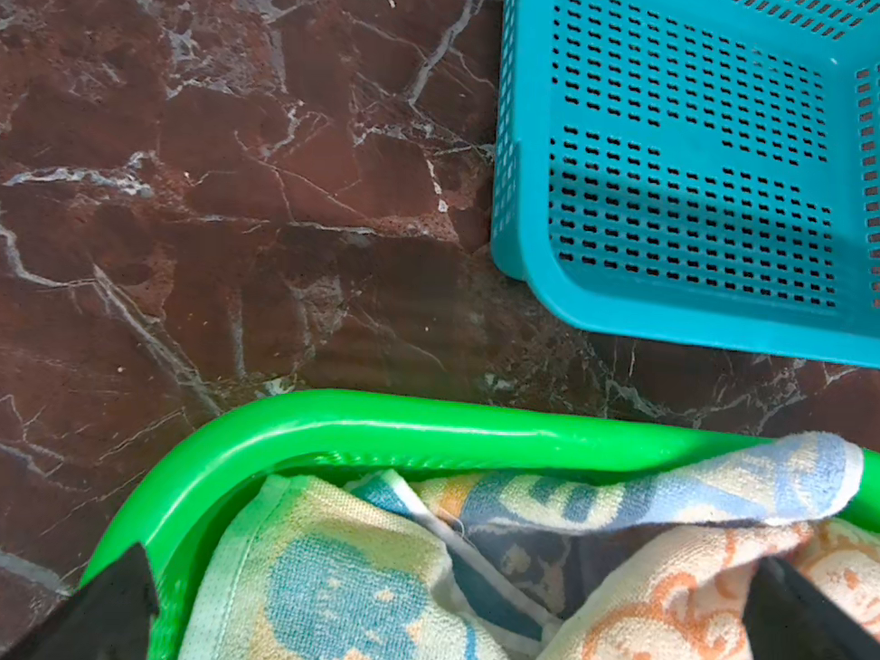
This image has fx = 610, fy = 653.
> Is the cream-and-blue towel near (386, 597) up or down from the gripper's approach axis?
Down
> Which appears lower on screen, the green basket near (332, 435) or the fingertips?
The fingertips
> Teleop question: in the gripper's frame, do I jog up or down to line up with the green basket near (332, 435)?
Down
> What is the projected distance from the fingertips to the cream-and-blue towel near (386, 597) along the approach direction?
0.08 metres
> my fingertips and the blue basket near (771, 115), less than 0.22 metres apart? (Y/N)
N
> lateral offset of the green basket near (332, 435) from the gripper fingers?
Left: 0.04 metres
